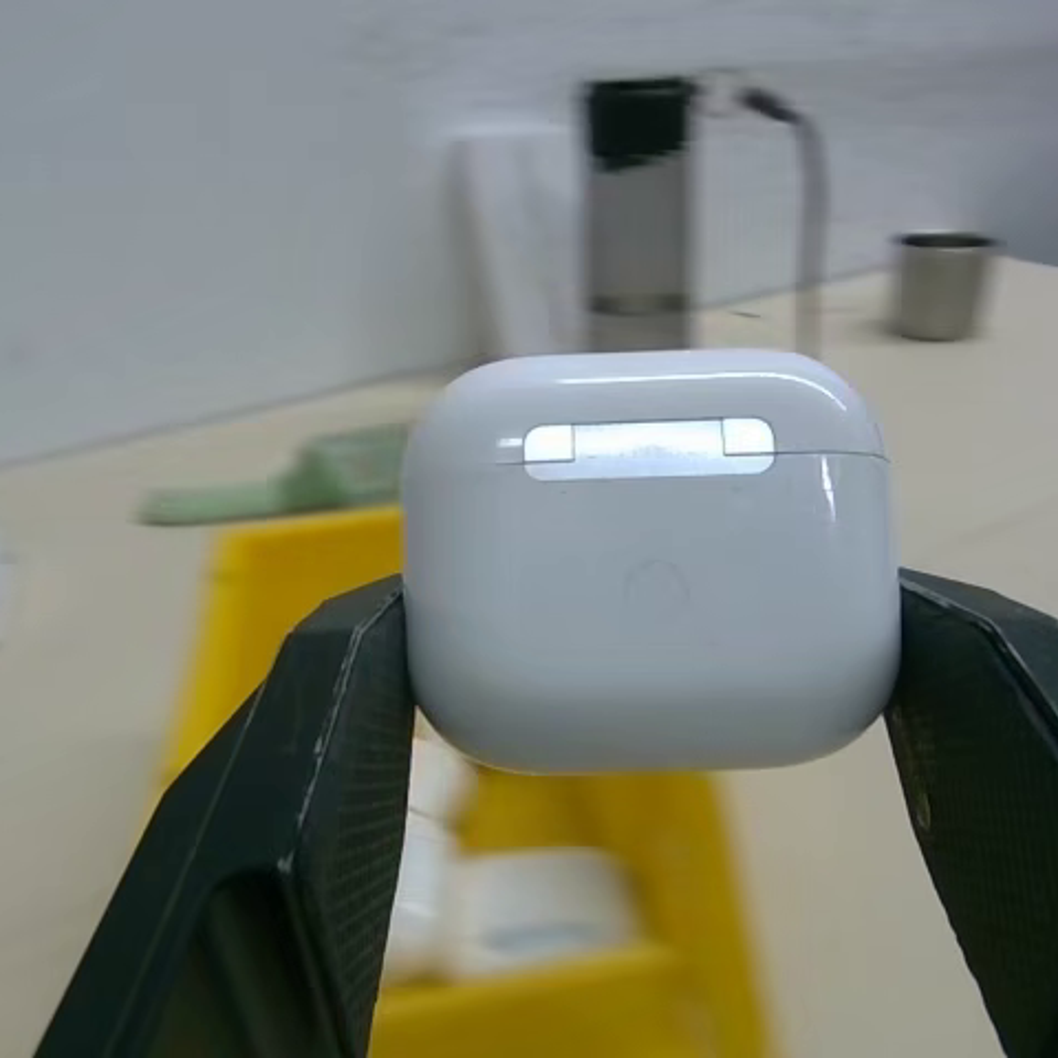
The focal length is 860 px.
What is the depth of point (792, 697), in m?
0.085
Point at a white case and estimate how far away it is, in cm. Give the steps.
Location: (651, 560)
Endpoints: (403, 570), (894, 554)
Span in the image = √((894 - 403)² + (570 - 554)²) = 491 px
Real span ≈ 5.2 cm
Depth = focal length · real span / span in the image = 860 · 5.2 / 491 = 9.1 cm
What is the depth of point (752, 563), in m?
0.087
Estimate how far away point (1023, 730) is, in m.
0.066
